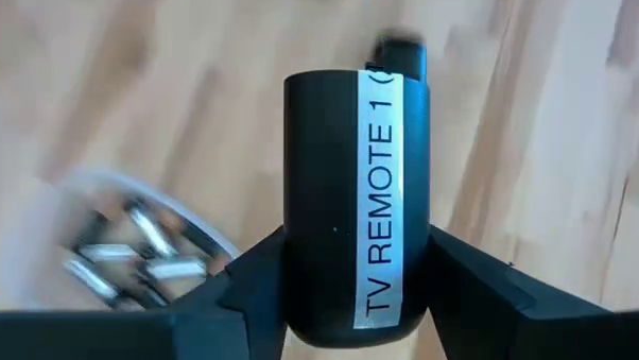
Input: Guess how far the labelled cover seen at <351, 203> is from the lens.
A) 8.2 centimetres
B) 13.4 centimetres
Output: A) 8.2 centimetres
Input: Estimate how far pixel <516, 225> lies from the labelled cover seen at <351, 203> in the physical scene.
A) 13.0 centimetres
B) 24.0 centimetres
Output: B) 24.0 centimetres
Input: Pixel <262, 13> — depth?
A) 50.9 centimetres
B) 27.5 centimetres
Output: B) 27.5 centimetres
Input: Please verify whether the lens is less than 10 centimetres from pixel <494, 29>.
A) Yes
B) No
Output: B) No
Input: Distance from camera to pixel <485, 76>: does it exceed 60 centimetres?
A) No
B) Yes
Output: A) No
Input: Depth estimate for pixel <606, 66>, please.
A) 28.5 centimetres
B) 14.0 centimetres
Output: A) 28.5 centimetres
